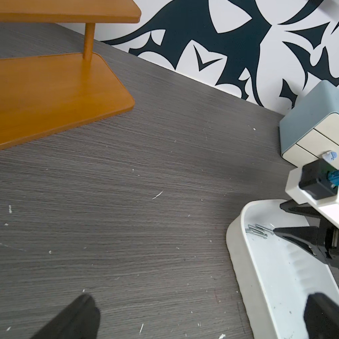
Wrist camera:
Operator: Left or right: where is the storage box at [284, 293] relative to the jaws? Tell me briefly.
Robot: With the gripper as reference, the storage box at [284, 293] sits to the right.
Operator: Would moving the gripper 9 centimeters in its pointing direction leave it still before the storage box at [284, 293]?
Robot: yes
